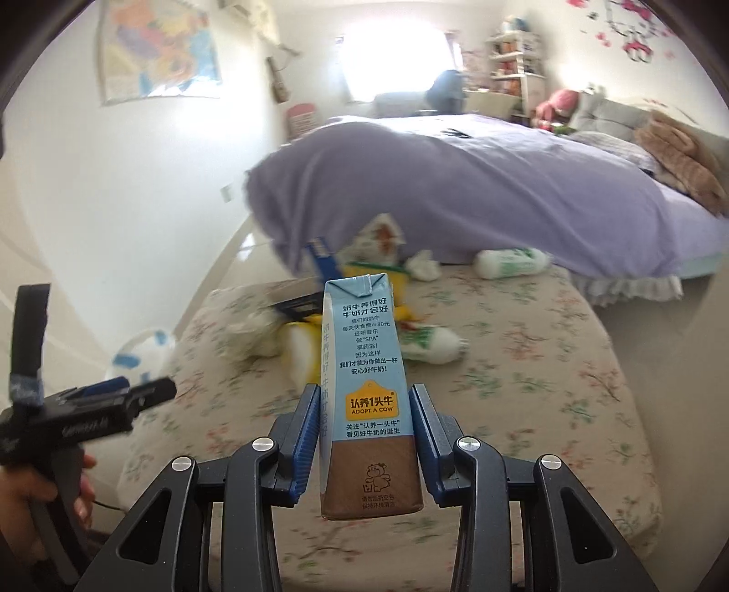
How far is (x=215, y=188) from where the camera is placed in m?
1.144

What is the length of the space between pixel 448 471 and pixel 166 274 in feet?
3.448

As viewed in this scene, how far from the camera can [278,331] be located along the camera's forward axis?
1.039 ft

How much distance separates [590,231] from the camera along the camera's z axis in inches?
14.34

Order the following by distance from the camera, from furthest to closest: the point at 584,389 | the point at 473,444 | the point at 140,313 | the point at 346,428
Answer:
1. the point at 140,313
2. the point at 584,389
3. the point at 346,428
4. the point at 473,444

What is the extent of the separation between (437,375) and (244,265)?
3.904ft

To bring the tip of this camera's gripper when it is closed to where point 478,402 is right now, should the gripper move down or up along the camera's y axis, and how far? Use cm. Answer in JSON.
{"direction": "down", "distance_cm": 4.0}

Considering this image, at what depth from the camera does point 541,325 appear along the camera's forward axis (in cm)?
29.0

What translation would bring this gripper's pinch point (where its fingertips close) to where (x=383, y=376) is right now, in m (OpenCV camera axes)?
(0.006, -0.014, -0.020)

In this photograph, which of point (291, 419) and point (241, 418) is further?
point (241, 418)

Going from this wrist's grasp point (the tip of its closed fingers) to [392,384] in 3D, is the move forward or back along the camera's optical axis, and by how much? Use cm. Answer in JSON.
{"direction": "back", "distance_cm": 2.3}

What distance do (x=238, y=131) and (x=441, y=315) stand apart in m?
1.852

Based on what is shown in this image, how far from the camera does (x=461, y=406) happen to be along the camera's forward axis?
242 mm

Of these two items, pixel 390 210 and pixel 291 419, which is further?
pixel 390 210

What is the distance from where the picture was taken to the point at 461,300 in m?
0.343

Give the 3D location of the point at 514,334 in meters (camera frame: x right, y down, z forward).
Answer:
(0.169, 0.016, 0.290)

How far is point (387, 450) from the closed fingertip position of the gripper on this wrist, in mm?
42

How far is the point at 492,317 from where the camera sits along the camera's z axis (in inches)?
12.33

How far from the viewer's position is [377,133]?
36.4cm

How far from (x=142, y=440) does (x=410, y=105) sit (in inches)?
116.25

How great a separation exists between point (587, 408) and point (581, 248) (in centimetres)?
31.0

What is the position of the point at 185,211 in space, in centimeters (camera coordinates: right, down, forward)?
(-73.8, -44.6, 91.4)

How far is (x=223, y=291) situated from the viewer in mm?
450

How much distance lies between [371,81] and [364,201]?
300.0 cm

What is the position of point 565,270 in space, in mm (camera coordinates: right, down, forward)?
(326, -82, 371)

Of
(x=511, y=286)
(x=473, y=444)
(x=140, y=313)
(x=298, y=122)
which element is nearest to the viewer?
(x=473, y=444)

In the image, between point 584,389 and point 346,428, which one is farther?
point 584,389
